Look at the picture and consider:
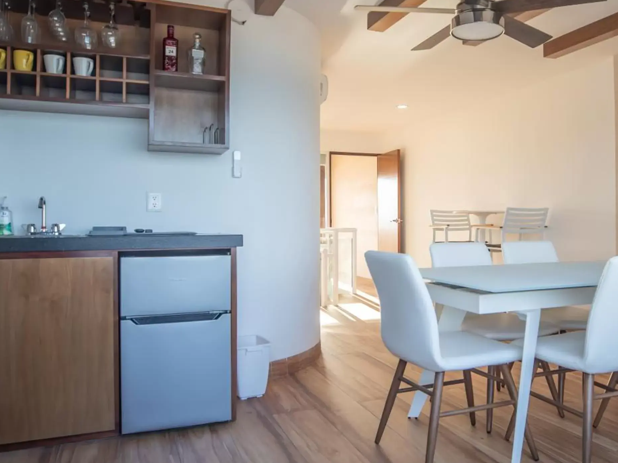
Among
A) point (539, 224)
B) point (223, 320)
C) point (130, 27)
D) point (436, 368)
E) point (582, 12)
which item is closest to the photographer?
point (436, 368)

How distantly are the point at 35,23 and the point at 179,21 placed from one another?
69cm

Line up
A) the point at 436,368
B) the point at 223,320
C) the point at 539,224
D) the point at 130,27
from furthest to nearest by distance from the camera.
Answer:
the point at 539,224 → the point at 130,27 → the point at 223,320 → the point at 436,368

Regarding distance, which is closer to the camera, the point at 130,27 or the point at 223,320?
the point at 223,320

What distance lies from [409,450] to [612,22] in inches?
120

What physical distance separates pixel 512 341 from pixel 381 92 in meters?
3.58

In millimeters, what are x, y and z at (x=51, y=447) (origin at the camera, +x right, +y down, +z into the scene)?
(-1049, 884, 2107)

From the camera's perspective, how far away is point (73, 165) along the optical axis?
2679mm

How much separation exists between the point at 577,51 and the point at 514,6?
6.40ft

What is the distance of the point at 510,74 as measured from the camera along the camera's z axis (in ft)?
15.3

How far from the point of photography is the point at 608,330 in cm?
175

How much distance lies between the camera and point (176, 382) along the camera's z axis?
2221mm

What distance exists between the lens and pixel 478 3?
8.18ft

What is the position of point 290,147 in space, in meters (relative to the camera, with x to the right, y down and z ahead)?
(-0.11, -0.52, 3.22)

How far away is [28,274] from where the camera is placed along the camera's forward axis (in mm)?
2053

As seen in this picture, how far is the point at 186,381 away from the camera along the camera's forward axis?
223 centimetres

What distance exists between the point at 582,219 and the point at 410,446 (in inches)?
128

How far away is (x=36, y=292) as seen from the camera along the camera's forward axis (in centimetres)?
206

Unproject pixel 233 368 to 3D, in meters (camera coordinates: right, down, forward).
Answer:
(-0.34, 0.62, 2.32)

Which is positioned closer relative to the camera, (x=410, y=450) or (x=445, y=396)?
(x=410, y=450)

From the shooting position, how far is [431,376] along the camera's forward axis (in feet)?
8.46

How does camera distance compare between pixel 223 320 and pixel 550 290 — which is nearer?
pixel 550 290

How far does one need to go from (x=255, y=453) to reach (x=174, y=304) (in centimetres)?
70
